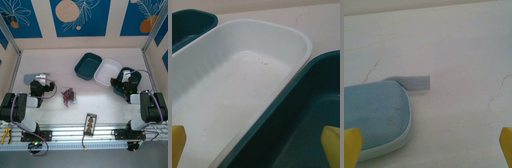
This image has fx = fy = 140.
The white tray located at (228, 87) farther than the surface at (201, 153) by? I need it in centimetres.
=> around 6.0 centimetres
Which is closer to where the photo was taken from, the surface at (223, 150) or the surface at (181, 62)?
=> the surface at (223, 150)
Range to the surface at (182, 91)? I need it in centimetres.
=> around 21.7 centimetres
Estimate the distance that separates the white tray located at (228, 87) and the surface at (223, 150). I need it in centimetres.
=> around 13.0 centimetres
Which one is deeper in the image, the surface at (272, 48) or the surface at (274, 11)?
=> the surface at (274, 11)
